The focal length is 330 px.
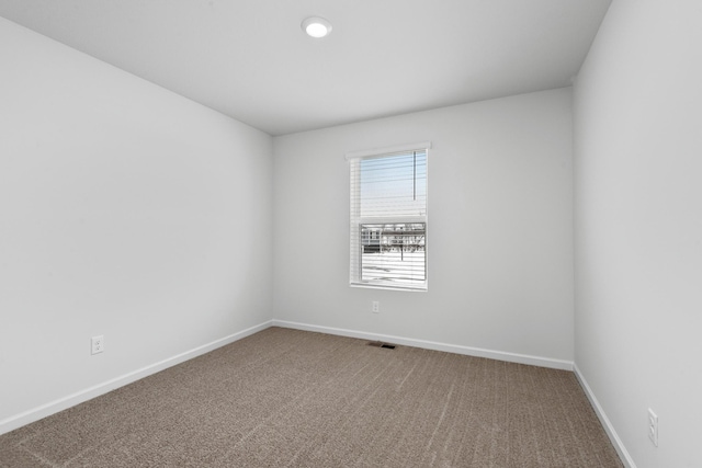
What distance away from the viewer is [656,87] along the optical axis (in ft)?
4.45

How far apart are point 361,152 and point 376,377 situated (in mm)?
2331

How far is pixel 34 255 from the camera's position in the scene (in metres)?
2.11

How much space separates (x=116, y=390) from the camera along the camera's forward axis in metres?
2.50

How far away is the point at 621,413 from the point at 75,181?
3.62m

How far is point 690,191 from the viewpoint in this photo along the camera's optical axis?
3.73ft

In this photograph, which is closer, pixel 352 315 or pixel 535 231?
pixel 535 231

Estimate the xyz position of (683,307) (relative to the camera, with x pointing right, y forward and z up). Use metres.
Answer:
(1.17, 1.17, -0.26)

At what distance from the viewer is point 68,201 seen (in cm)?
227

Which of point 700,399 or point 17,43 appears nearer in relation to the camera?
point 700,399

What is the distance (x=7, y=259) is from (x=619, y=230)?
3.50 m

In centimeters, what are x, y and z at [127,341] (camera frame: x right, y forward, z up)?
(-176, 263, -85)

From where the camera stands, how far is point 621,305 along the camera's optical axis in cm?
175

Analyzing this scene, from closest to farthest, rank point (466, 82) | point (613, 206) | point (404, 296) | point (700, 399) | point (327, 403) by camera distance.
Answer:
point (700, 399) < point (613, 206) < point (327, 403) < point (466, 82) < point (404, 296)

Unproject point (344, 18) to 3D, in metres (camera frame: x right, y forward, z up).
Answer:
(-0.04, 2.01, 1.31)

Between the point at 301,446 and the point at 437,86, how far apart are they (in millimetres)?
2865

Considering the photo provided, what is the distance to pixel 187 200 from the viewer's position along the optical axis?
3.14 m

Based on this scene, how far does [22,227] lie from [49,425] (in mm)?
1227

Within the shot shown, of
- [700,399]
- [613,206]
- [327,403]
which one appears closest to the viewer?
[700,399]

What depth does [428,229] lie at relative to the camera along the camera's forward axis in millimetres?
3428

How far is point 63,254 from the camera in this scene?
2244 mm

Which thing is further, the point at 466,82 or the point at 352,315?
the point at 352,315

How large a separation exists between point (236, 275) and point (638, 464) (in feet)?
11.4
